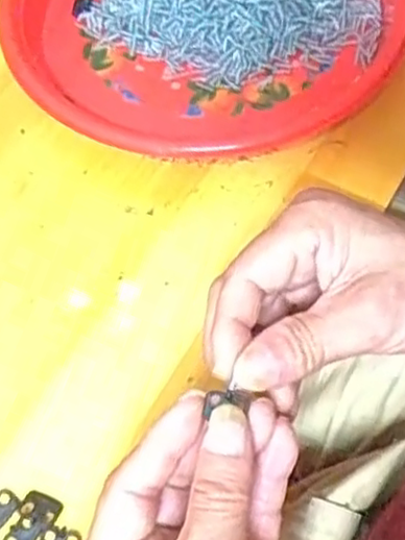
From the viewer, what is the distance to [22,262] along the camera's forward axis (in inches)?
15.16

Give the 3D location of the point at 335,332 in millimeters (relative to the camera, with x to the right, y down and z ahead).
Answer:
(52, 24, 273)

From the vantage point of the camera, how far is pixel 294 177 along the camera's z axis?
389mm

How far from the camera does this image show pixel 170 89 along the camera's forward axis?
0.42m

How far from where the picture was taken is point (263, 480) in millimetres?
290

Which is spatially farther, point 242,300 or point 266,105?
point 266,105

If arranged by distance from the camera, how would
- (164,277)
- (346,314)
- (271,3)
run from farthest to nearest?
(271,3), (164,277), (346,314)

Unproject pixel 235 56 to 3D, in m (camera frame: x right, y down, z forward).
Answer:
(0.020, -0.130, 0.416)

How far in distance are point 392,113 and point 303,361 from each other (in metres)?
0.19

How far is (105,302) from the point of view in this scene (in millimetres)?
372

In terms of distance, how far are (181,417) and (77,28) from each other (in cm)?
27.7

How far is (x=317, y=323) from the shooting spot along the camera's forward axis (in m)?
0.28

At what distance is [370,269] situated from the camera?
0.917 ft

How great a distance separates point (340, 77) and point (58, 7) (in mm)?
192

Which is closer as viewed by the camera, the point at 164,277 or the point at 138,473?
the point at 138,473

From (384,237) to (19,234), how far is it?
206mm

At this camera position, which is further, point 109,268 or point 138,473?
point 109,268

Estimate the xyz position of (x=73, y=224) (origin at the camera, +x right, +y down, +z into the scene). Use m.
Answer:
(-0.071, -0.025, 0.391)

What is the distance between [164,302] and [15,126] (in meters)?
0.15

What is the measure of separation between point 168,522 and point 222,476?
0.04m

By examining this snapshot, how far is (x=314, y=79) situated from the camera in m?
0.41

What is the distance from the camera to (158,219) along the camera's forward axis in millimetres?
386

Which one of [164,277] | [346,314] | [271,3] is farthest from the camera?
[271,3]
